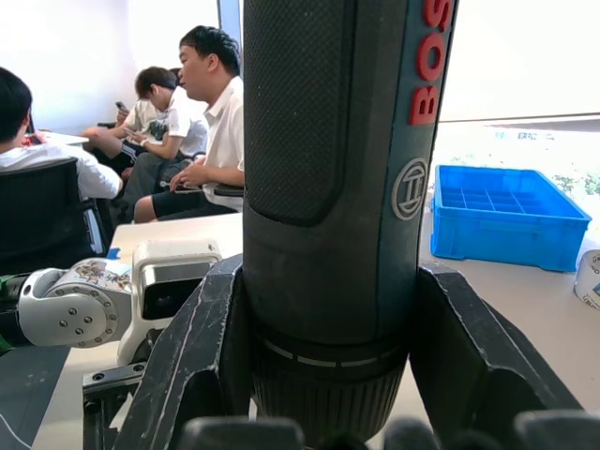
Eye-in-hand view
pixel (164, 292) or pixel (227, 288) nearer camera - Pixel (227, 288)
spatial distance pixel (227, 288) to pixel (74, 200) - 55 inches
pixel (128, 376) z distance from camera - 8 inches
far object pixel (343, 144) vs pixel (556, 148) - Pixel (556, 148)
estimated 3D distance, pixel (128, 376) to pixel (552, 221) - 21 inches
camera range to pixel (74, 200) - 49 inches
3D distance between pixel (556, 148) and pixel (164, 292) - 34 inches
